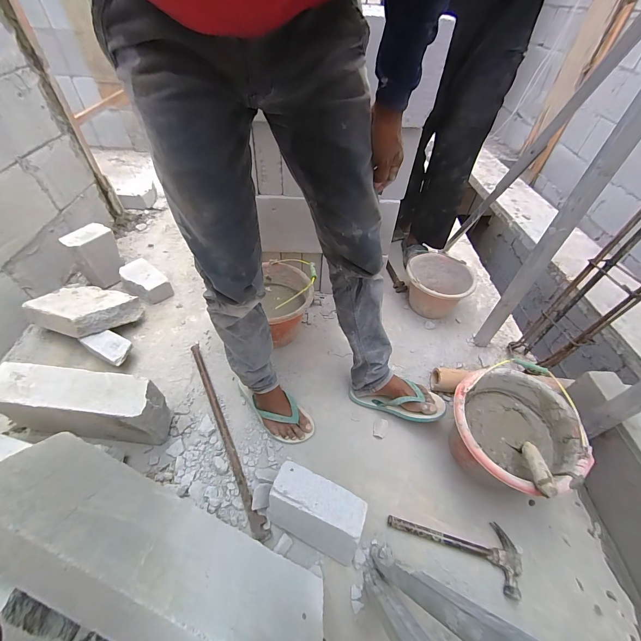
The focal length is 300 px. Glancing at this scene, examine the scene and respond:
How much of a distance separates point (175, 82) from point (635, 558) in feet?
3.896

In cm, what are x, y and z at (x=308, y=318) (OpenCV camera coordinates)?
(-4.3, -0.7, 111.6)

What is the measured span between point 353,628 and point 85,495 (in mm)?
554

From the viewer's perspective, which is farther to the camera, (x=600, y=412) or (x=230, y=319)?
(x=600, y=412)

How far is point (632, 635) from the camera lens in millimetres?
588

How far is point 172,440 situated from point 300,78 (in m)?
0.840

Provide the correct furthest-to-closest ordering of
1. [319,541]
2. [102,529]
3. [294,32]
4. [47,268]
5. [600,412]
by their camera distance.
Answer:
[47,268], [600,412], [319,541], [102,529], [294,32]

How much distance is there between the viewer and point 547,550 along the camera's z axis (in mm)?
676

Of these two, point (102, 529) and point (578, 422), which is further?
point (578, 422)

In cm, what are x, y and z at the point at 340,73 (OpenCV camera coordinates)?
(2.9, -36.6, 45.0)

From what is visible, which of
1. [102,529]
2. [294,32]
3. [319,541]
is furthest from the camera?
[319,541]

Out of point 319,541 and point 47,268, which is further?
point 47,268

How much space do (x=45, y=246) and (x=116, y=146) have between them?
68.8cm

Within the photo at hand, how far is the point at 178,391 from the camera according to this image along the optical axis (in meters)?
0.906

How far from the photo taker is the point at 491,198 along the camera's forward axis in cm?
103.3

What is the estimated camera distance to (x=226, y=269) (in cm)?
52.1

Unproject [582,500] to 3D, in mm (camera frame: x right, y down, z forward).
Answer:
(654, 449, 758)

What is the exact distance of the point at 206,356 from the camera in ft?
3.251

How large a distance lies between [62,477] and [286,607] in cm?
44.3

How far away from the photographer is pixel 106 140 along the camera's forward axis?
4.607ft

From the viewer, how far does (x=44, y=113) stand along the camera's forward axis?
1.070 m

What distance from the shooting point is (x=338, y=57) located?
43.3cm

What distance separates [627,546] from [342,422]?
2.180 feet
